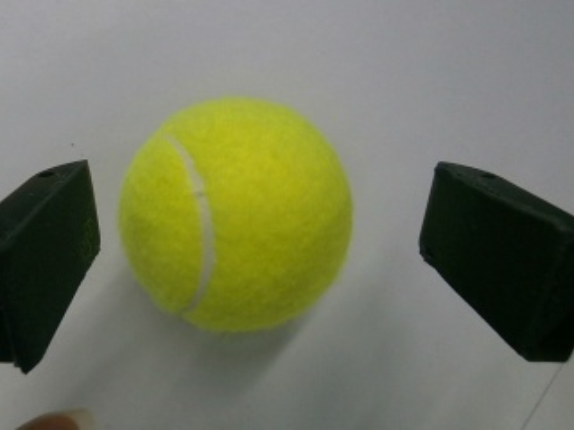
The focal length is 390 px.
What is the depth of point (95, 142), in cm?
15.2
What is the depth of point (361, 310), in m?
0.141
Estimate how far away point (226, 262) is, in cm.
8.5
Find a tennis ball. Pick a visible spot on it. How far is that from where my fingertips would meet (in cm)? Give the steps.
Where the fingertips would meet: pixel (251, 198), depth ≈ 10.8 cm
Tennis ball: pixel (235, 199), depth ≈ 8.4 cm
Forward = object depth - fingertip depth = 8.4 - 10.8 = -2.4 cm
Right of the fingertips ≈ -0.4 cm
Down from the fingertips ≈ 0.1 cm
Total distance = sqrt(forward^2 + right^2 + down^2) = sqrt((-2.4)^2 + (-0.4)^2 + 0.1^2) = 2.4 cm
